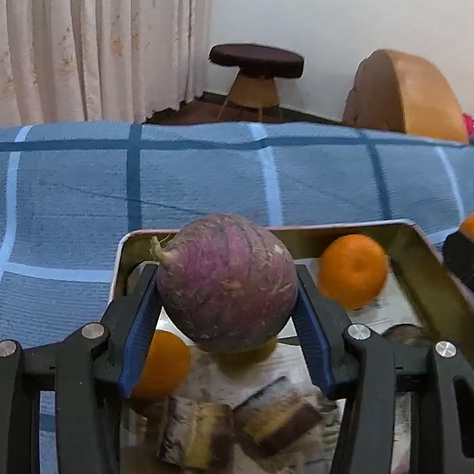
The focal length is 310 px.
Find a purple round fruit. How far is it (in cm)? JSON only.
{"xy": [226, 280], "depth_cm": 8.4}
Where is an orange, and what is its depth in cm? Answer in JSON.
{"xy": [354, 266], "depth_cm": 16.8}
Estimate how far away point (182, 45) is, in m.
1.94
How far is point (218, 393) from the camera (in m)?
0.14
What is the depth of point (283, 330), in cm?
17.1
